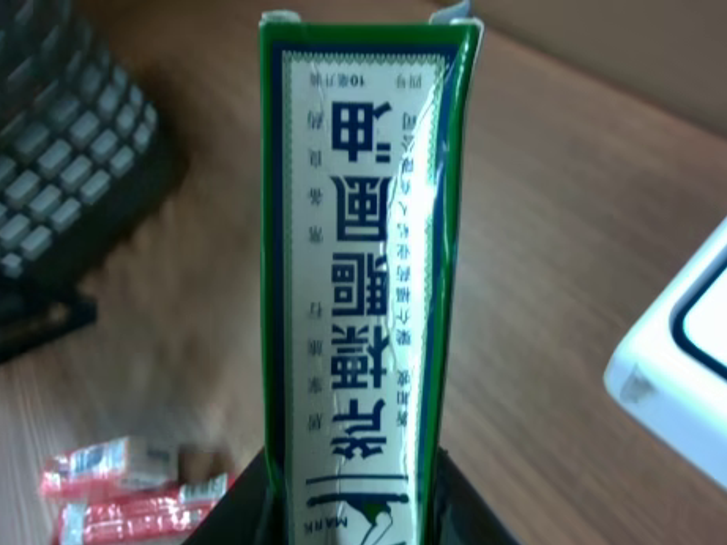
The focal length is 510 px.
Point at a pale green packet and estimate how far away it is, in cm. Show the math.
Pixel: (366, 84)
Edges: (262, 288), (451, 288)
Span in the image = 451 − 262 = 189 px
True span ≈ 2.8 cm
Distance from the camera = focal length × true span ÷ span in the image = 510 × 2.8 ÷ 189 = 7.6 cm
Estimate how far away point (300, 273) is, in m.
0.074
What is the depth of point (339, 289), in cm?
7.5
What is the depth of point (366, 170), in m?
0.072
